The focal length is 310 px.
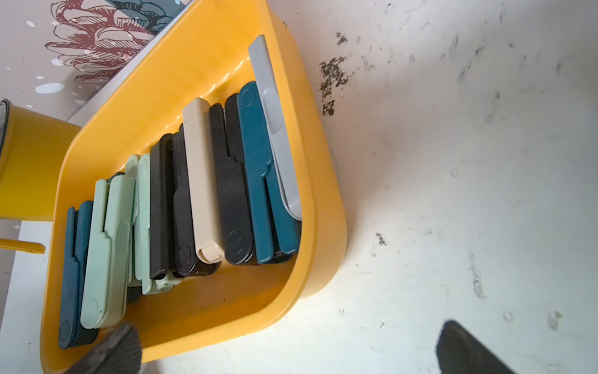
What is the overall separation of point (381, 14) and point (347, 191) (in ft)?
0.42

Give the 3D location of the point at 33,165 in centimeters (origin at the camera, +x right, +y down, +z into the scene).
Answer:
(-38.2, -3.0, 42.2)

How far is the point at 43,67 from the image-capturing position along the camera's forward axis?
1.782 ft

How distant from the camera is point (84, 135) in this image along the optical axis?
0.36m

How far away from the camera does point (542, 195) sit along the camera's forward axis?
0.16 metres

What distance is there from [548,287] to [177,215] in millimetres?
265

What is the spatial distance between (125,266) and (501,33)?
36.7 centimetres

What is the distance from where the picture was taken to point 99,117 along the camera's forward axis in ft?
1.12

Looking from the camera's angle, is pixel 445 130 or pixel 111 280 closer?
pixel 445 130

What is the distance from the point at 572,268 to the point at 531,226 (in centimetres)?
2.2

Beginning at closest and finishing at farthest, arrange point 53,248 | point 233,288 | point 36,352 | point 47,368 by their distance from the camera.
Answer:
point 233,288
point 47,368
point 53,248
point 36,352

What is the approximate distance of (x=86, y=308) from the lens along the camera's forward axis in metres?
0.29

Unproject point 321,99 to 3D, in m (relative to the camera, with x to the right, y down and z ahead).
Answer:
(0.018, -0.068, 0.247)

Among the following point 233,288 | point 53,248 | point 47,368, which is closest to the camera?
point 233,288

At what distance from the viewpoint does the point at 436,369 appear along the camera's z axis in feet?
0.57

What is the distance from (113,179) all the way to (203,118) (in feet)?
0.46

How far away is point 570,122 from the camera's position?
15.6 centimetres

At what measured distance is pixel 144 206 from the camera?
1.062 ft

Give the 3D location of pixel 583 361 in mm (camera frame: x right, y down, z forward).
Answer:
(124, 70, 144)

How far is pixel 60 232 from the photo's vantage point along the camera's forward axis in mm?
356

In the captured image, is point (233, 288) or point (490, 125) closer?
point (490, 125)

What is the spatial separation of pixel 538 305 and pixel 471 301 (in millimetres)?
28

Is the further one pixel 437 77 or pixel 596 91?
pixel 437 77
